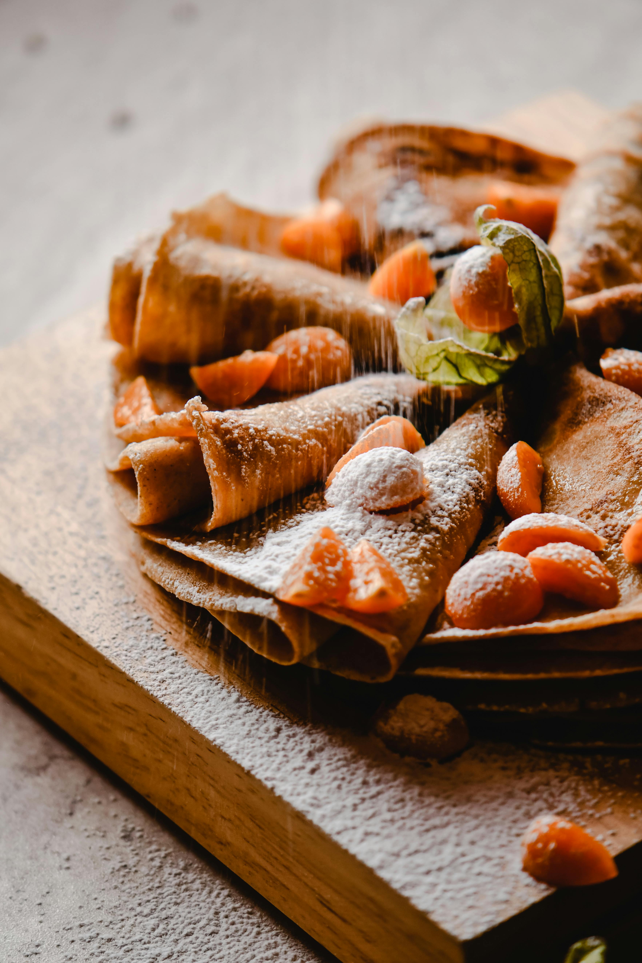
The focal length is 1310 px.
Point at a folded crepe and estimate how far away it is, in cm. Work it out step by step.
Pixel: (395, 537)
Endpoints: (178, 595), (493, 491)
Apparent span = sqrt((493 - 178)^2 + (595 - 491)^2) = 332 px
True span: about 7.0 cm
Depth = focal length * true span / apparent span = 1310 * 7.0 / 332 = 27.6 cm
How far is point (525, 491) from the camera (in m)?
0.283
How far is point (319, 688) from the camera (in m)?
0.274
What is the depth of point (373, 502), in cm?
27.6
